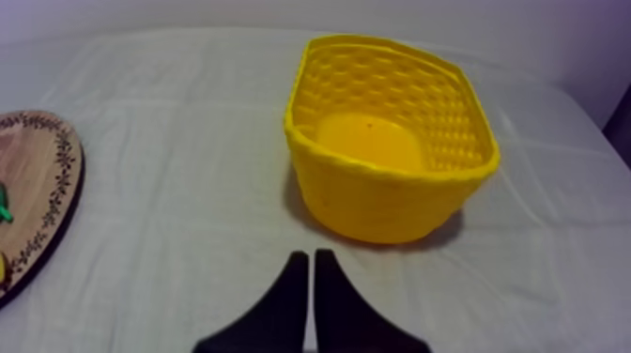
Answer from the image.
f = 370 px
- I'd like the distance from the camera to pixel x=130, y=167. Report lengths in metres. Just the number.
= 0.333
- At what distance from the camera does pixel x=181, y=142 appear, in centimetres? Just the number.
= 36.9
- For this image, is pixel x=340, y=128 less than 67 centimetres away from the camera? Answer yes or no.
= yes
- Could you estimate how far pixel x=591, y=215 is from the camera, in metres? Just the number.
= 0.398
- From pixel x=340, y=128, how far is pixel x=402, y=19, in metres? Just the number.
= 0.312
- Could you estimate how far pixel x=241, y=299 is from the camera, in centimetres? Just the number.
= 26.3
